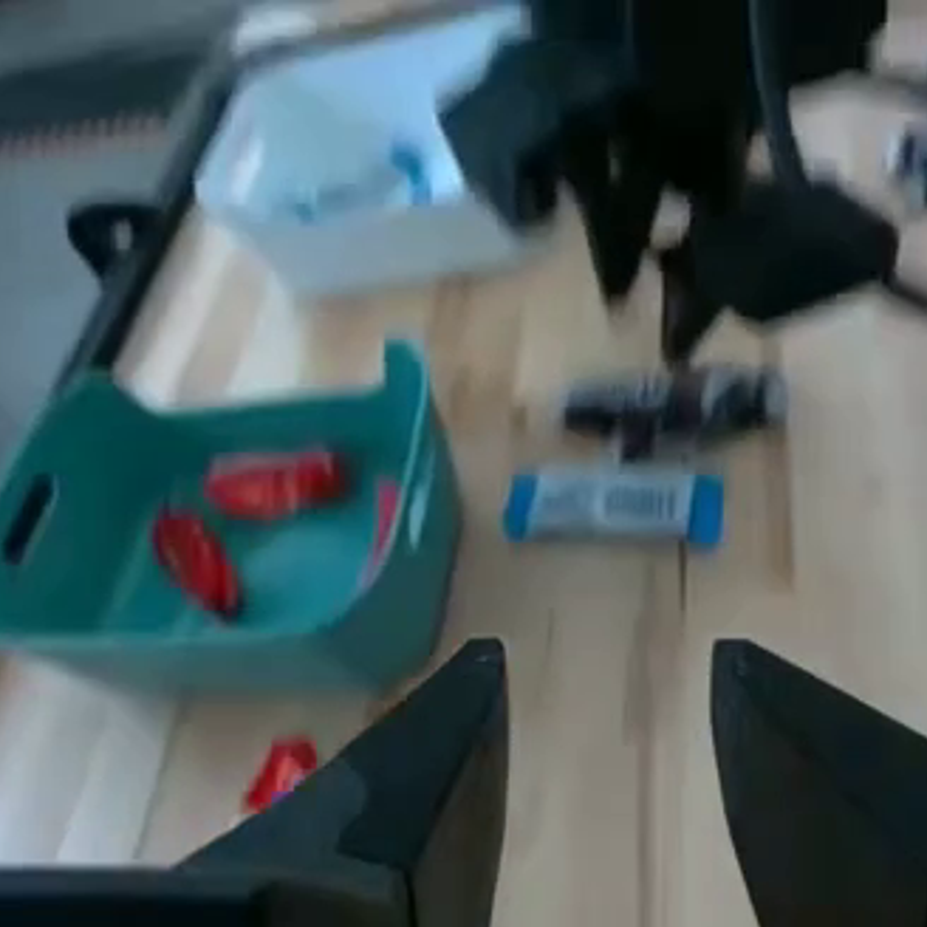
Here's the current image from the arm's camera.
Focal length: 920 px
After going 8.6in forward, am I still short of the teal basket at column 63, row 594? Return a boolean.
true
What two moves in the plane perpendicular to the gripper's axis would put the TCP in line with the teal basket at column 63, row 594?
left by 228mm and down by 124mm
